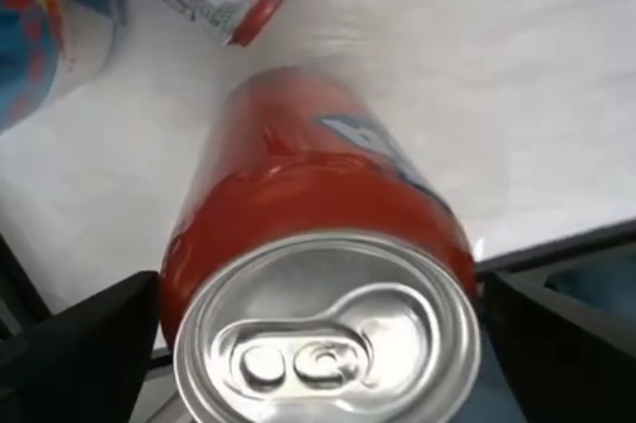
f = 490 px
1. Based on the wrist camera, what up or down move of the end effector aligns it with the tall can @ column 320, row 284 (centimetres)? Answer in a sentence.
In the eye-in-hand camera, the up/down gap between the gripper's aim and the tall can @ column 320, row 284 is 1.5 centimetres up.
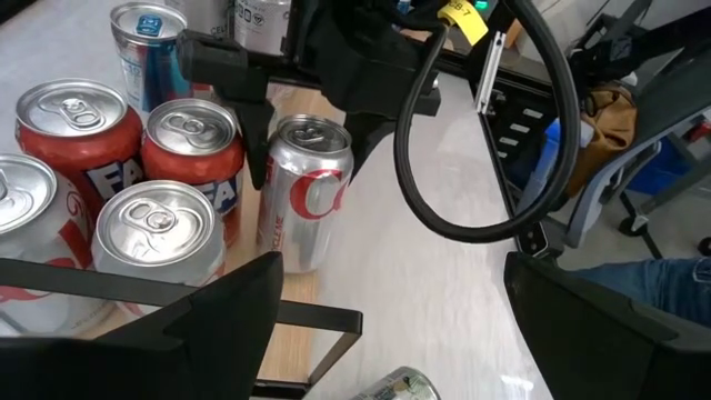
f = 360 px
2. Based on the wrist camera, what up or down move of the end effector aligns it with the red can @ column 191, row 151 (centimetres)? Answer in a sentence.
In the eye-in-hand camera, the up/down gap between the gripper's aim and the red can @ column 191, row 151 is 1.1 centimetres up.
